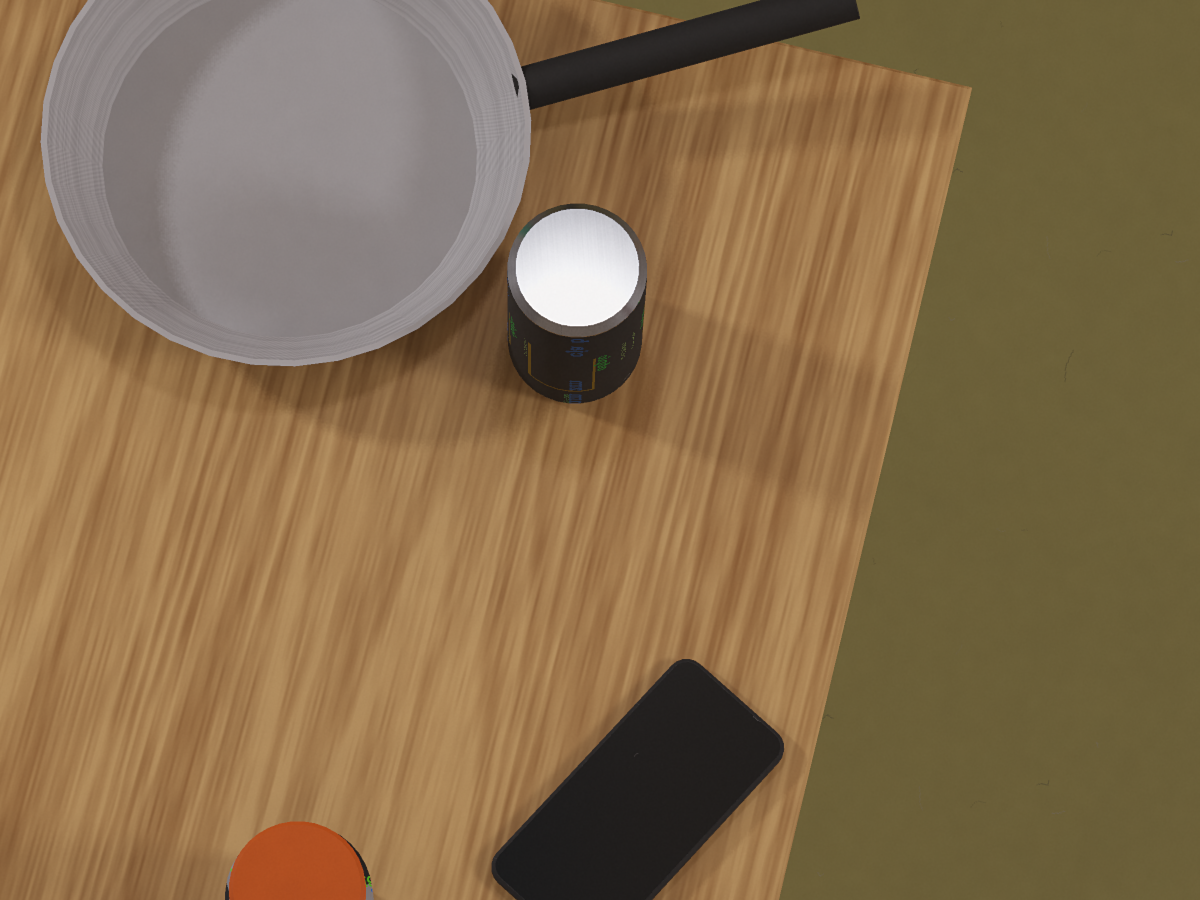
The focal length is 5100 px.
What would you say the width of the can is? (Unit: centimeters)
6
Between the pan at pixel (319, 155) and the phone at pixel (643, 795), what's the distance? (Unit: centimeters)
36
